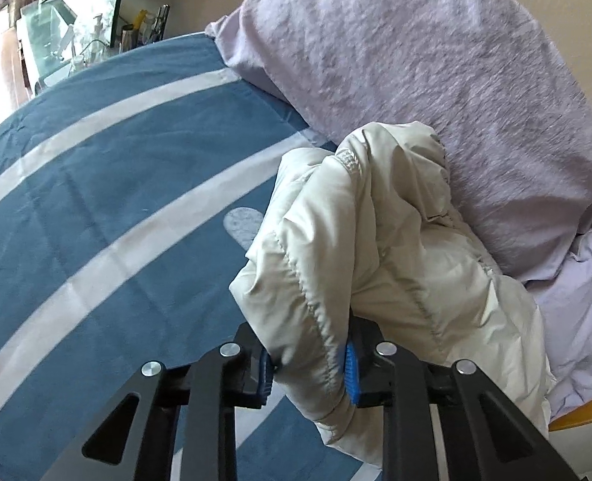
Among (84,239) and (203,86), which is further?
(203,86)

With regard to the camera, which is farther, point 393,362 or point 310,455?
point 310,455

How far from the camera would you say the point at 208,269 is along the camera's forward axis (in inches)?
7.12

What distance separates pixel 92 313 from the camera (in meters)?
0.129

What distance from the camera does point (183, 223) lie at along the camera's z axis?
184 mm

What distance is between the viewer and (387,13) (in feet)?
0.583

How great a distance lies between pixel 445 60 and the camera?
0.181 m

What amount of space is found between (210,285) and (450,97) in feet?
0.888

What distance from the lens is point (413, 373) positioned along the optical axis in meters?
0.064

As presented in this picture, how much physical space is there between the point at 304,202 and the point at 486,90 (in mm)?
242

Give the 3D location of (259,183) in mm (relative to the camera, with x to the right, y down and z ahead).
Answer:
(-33, -50, 229)

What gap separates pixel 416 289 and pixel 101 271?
0.658ft

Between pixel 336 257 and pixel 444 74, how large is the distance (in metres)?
0.233

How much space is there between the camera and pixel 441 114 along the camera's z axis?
0.211 m

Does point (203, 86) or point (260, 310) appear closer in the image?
point (260, 310)

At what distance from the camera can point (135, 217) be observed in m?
0.167

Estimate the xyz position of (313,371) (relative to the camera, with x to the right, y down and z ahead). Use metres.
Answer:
(0.006, 0.049, 0.090)

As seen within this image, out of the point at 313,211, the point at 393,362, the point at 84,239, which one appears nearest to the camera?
the point at 393,362

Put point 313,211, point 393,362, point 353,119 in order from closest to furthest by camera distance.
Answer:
point 393,362
point 313,211
point 353,119

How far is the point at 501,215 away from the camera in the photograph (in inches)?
9.38

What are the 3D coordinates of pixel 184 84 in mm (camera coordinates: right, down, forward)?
(-123, -167, 232)

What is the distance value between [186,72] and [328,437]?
352 mm

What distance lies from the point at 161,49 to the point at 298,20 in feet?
0.576
